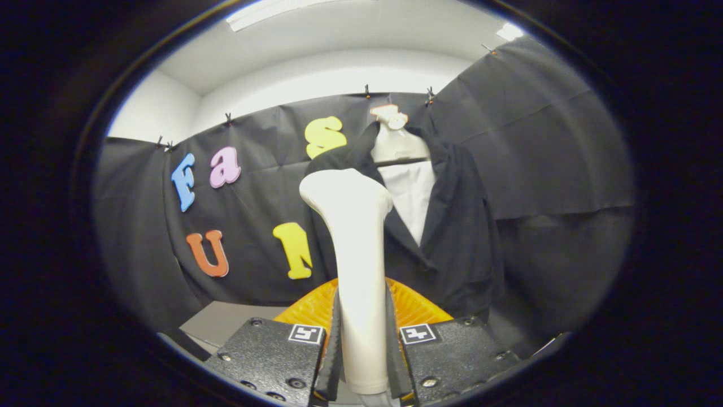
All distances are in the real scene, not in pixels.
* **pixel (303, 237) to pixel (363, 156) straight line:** 22.5 inches
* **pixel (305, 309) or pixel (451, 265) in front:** pixel (305, 309)
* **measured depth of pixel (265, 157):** 29.3 inches
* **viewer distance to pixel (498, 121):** 18.5 inches
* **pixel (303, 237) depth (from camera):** 30.3 inches
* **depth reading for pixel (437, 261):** 13.4 inches
